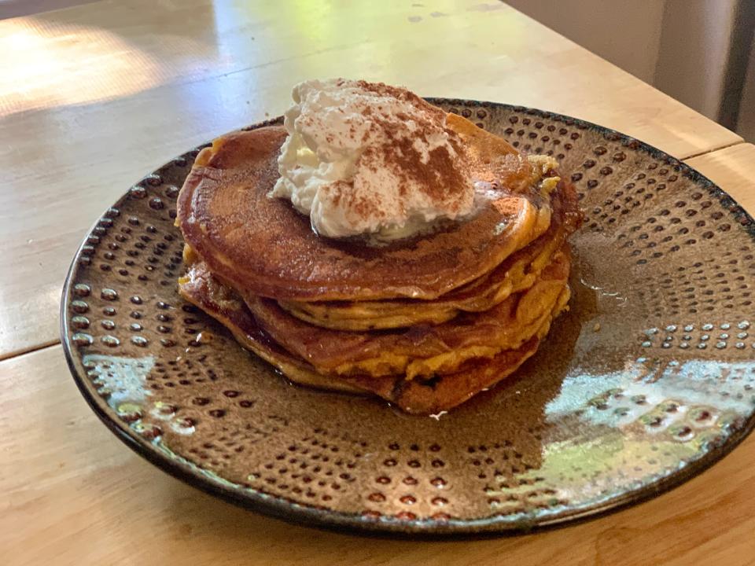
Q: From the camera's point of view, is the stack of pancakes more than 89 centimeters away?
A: no
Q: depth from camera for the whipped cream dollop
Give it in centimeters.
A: The distance from the camera to the whipped cream dollop is 39.9 centimeters.
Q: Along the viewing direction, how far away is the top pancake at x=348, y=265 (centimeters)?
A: The top pancake at x=348, y=265 sits 39.1 centimeters from the camera.
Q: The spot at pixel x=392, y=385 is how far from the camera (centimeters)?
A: The spot at pixel x=392, y=385 lies at roughly 39.1 centimeters from the camera.
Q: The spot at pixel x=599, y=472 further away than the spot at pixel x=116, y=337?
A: no
